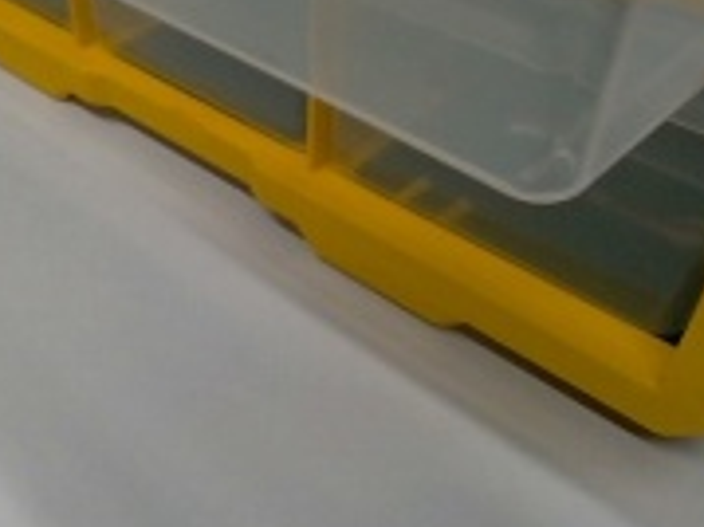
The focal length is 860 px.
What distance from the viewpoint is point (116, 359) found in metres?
0.249

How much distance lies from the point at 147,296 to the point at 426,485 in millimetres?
106

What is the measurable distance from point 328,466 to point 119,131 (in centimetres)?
17.4

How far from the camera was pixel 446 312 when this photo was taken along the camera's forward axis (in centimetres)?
25.9

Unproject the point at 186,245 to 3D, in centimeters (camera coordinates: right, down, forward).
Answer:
(-5.6, -0.6, 28.7)

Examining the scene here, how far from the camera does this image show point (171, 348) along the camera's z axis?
0.829 ft

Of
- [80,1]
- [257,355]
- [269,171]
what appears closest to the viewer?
[257,355]

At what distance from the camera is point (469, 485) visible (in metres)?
0.225

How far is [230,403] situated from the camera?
240mm

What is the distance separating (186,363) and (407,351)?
0.065m

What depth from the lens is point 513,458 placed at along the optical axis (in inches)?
9.18

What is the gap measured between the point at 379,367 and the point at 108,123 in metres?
0.160

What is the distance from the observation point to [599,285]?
0.234m

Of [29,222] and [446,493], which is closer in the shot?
[446,493]

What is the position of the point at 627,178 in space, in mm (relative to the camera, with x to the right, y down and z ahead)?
(63, -19, 214)

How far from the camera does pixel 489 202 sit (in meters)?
0.245

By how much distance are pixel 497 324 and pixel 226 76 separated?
0.404 feet

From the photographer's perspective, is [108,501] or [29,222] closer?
[108,501]

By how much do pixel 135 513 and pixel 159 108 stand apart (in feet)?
0.511

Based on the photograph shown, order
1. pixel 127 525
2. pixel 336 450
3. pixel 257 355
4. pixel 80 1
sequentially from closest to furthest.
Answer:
pixel 127 525 < pixel 336 450 < pixel 257 355 < pixel 80 1

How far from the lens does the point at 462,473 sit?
228 mm

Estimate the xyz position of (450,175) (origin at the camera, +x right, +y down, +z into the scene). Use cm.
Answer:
(2.6, -2.5, 25.0)

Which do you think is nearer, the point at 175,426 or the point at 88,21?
the point at 175,426
